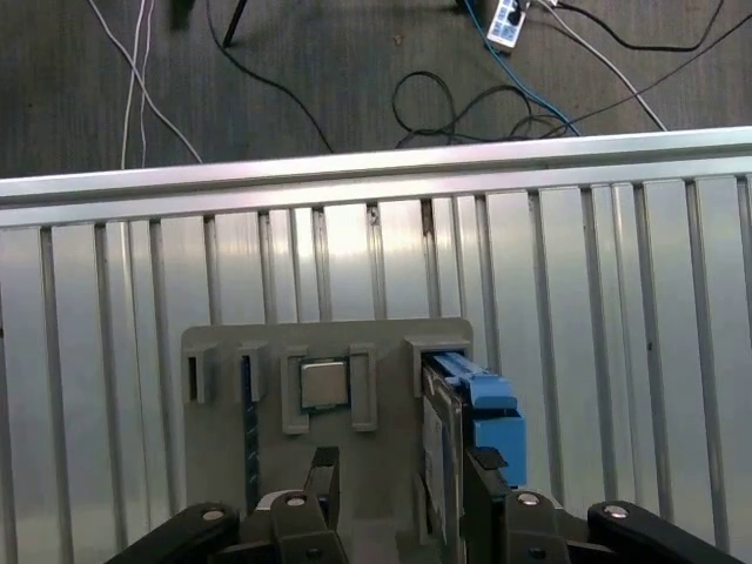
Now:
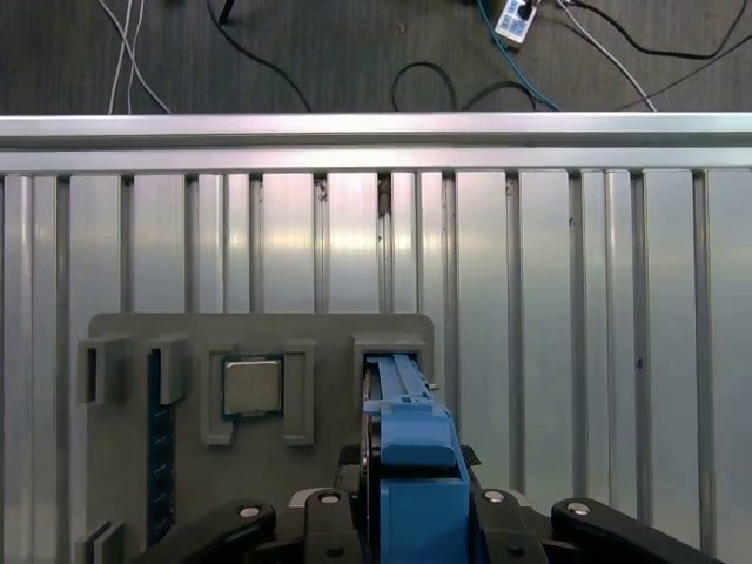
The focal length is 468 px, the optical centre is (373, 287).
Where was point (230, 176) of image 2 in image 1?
[296, 210]
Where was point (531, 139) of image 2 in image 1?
[547, 162]
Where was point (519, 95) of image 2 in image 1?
[515, 97]
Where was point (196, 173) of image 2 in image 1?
[267, 209]
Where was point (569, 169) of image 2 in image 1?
[581, 186]
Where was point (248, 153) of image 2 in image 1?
[309, 189]
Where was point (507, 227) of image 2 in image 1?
[531, 238]
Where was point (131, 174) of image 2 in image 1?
[211, 213]
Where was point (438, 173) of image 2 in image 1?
[471, 196]
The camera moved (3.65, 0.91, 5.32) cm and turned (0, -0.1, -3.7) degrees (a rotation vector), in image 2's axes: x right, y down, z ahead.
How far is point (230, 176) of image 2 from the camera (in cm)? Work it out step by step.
Same point in image 1: (296, 210)
Lens distortion: small
With the camera's turn undone = (296, 210) rotated by (0, 0.1, 3.7) degrees = (302, 205)
Disparity in x = 302 - 230 = 72 px
Pixels from centre = 302 - 373 = -71 px
Depth = (focal length * move right - pixels from centre * move ahead) / disparity = (468 * 3.65 - (-71) * 5.32) / 72 = (1708.2 - (-377.72)) / 72 = 2085.92 / 72 = 29.0 cm
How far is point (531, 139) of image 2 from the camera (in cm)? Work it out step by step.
Same point in image 1: (547, 162)
Lens distortion: small
With the camera's turn undone = (547, 162) rotated by (0, 0.1, 3.7) degrees = (556, 173)
Disparity in y = 173 - 139 = 34 px
Pixels from centre = 173 - 287 = -114 px
Depth = (focal length * move down - pixels from centre * move ahead) / disparity = (468 * 0.91 - (-114) * 5.32) / 34 = (425.88 - (-606.48)) / 34 = 1032.36 / 34 = 30.4 cm
